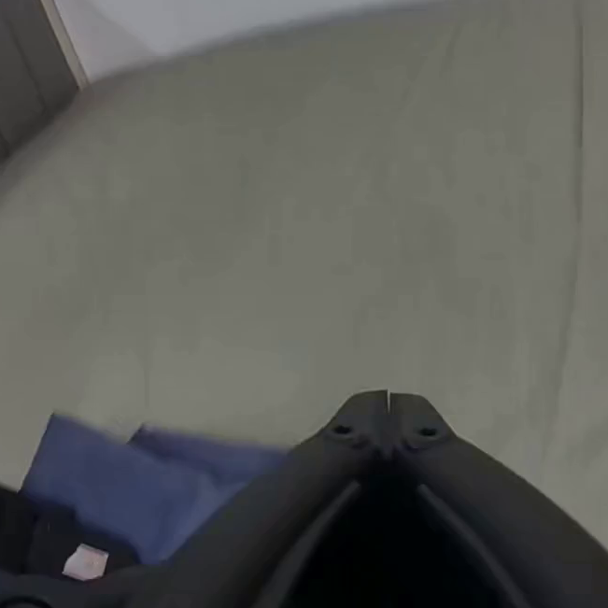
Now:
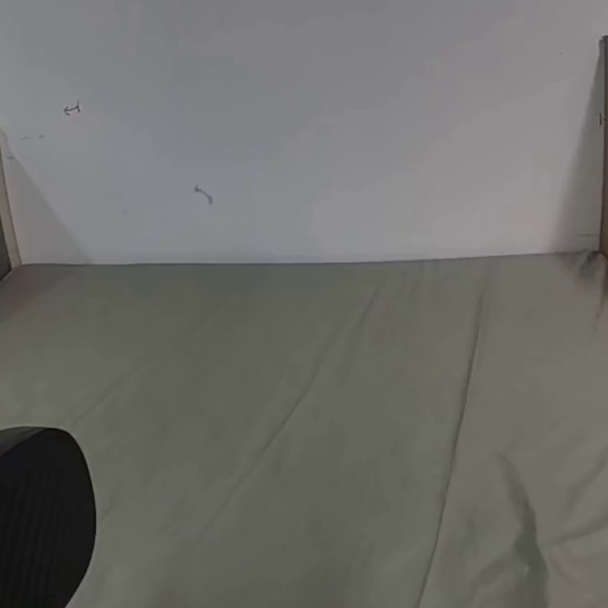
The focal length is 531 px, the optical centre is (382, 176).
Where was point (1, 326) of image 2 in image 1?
[73, 136]
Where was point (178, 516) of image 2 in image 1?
[275, 255]
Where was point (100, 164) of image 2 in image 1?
out of view
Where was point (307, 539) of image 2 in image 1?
[426, 252]
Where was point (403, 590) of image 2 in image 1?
[549, 296]
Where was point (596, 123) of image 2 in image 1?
out of view
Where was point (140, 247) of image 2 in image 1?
[205, 28]
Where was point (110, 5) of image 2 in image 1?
out of view
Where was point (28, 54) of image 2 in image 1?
out of view
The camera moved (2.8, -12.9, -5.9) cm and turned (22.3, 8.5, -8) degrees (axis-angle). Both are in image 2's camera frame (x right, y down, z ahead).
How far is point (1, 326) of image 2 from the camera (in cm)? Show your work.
Match in image 1: (73, 136)
Lens distortion: too large to triangulate
Estimated depth ≈ 85.1 cm
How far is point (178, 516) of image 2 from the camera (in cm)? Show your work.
Match in image 1: (275, 255)
Lens distortion: too large to triangulate
Estimated depth ≈ 45.2 cm
